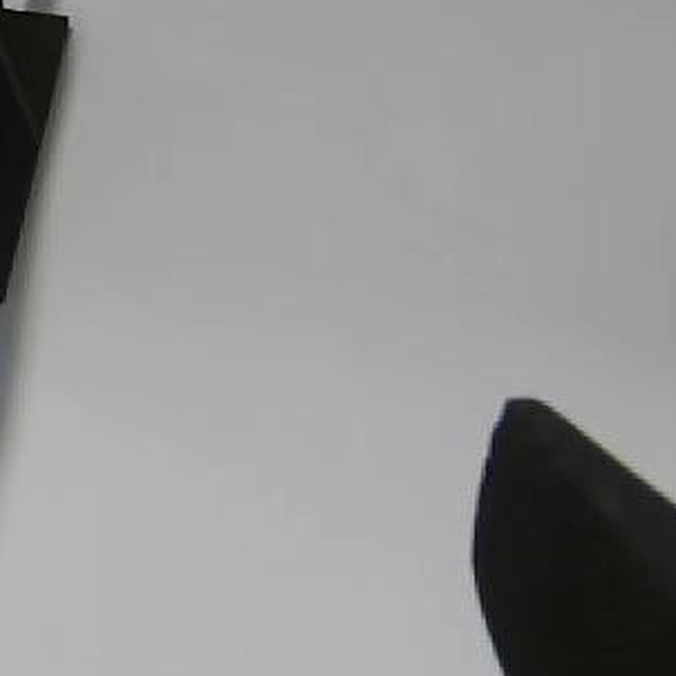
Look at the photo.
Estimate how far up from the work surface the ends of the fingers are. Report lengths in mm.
Approximately 225 millimeters

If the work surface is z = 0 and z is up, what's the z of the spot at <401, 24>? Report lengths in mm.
Approximately 0 millimeters

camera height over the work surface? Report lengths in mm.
Approximately 338 millimeters

